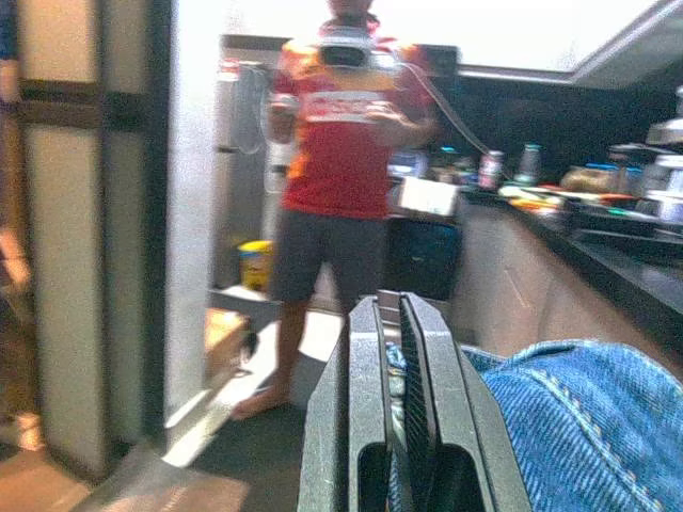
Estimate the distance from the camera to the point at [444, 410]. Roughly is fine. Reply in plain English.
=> Roughly 3 inches from the viewpoint.
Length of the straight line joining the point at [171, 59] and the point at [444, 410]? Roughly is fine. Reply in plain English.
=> roughly 38 inches
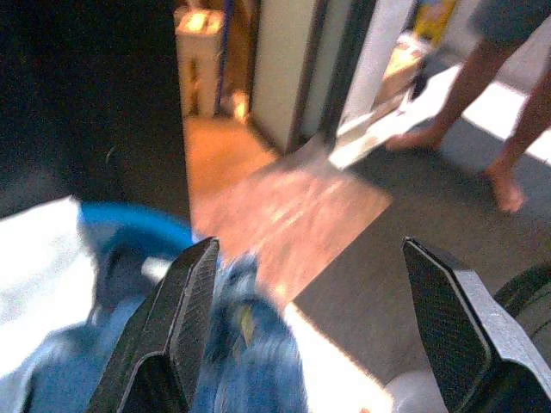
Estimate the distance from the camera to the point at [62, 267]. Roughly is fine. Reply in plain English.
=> Roughly 13 inches from the viewpoint.
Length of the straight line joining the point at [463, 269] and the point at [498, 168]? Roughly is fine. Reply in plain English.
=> roughly 50 inches
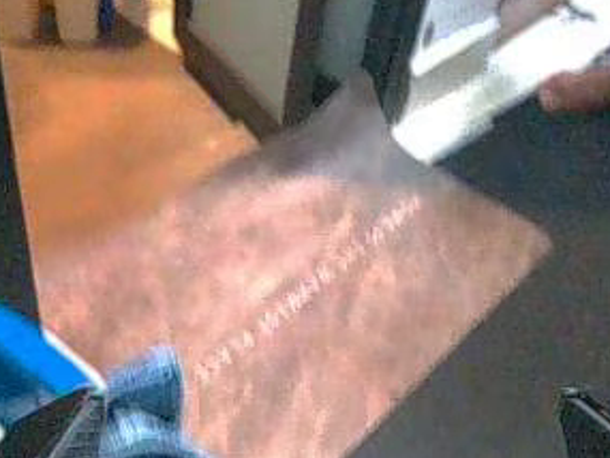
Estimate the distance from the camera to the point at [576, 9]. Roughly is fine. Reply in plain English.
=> Roughly 54 inches from the viewpoint.
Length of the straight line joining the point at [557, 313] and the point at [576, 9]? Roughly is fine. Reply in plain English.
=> roughly 24 inches
